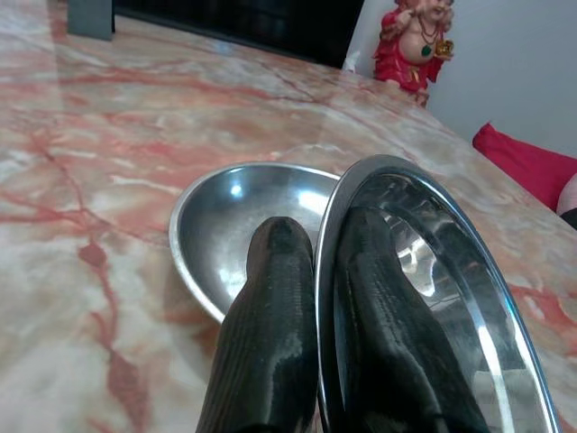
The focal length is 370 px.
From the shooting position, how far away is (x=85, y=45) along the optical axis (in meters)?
0.563

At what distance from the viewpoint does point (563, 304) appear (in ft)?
1.077

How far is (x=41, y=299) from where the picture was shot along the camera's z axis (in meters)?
0.197

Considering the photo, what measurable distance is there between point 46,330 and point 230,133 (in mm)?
297

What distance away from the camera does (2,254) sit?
214 millimetres

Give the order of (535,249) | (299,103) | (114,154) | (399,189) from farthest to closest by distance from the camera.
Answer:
1. (299,103)
2. (535,249)
3. (114,154)
4. (399,189)

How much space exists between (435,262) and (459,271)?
0.47 inches

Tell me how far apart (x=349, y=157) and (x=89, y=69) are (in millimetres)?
365

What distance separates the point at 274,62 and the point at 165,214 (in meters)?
0.620

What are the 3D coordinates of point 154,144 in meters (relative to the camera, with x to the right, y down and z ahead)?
(-0.137, -0.070, 0.365)

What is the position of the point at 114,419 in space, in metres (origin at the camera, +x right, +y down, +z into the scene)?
(-0.078, 0.090, 0.160)

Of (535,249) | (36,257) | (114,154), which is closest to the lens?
(36,257)

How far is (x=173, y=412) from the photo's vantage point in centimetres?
16.9

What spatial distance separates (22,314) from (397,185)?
0.644ft

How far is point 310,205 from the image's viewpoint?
11.93 inches

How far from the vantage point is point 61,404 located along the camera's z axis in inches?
6.29

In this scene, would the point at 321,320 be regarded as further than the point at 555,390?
No

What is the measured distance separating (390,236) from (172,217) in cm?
16.2

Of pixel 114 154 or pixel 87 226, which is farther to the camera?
pixel 114 154

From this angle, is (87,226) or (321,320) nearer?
(321,320)

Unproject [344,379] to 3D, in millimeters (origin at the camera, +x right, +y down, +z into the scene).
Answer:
(10, 30, 66)

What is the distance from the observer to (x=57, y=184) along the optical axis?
0.912 ft

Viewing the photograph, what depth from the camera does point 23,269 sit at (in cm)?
21.0
